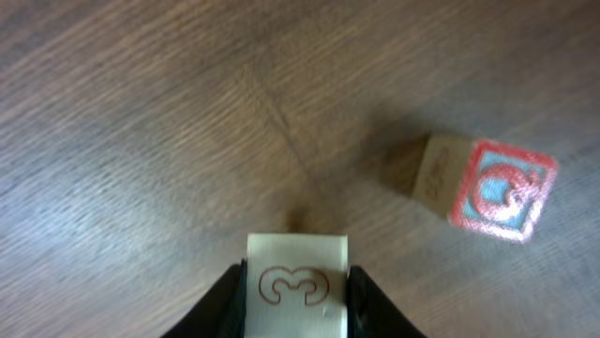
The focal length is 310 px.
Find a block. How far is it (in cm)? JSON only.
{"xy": [484, 183], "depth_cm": 9.7}
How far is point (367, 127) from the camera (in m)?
0.122
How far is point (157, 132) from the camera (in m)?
0.120
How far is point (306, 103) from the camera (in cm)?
12.0
